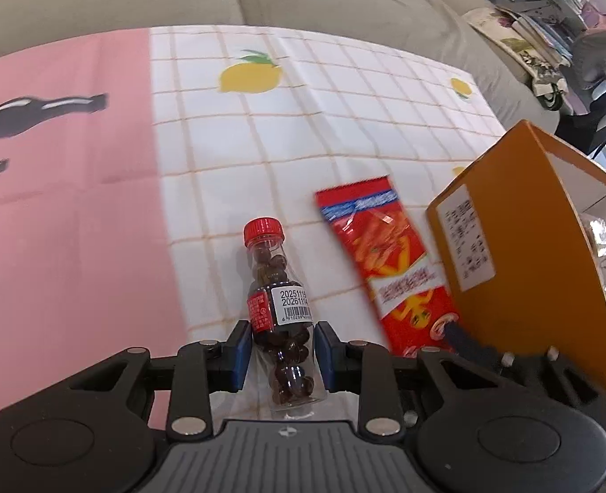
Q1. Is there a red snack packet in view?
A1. Yes.

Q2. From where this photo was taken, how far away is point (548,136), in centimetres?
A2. ~16.8 centimeters.

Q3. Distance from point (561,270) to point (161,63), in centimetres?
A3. ~32.5 centimeters.

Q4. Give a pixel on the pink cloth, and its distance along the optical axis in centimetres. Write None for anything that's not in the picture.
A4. (42,221), 14.7 centimeters

